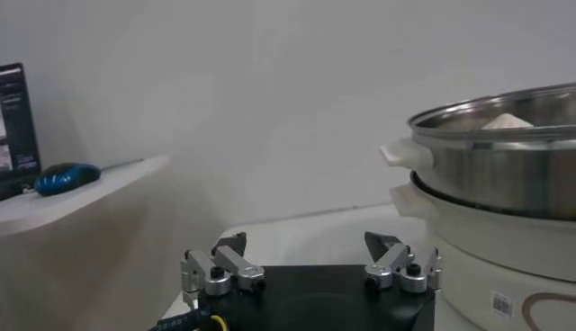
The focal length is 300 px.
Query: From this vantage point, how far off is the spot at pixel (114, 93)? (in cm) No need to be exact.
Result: It's roughly 68 cm from the lens.
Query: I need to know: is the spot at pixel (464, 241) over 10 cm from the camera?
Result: yep
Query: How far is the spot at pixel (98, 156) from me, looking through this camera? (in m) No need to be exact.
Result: Estimated at 0.72 m.
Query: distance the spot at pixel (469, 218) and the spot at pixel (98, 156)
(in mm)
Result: The distance is about 781 mm.
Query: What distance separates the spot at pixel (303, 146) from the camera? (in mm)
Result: Maybe 665 mm.
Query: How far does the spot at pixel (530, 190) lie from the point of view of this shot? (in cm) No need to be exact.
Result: About 23 cm.
